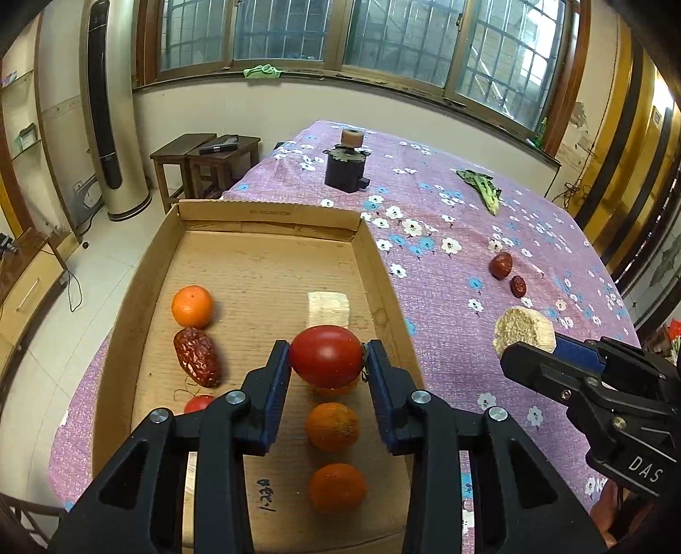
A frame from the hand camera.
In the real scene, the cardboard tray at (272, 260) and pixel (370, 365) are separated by 172 mm, point to point.
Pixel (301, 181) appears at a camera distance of 357 mm.
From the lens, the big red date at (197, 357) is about 149 mm away.
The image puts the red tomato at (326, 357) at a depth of 104 mm.
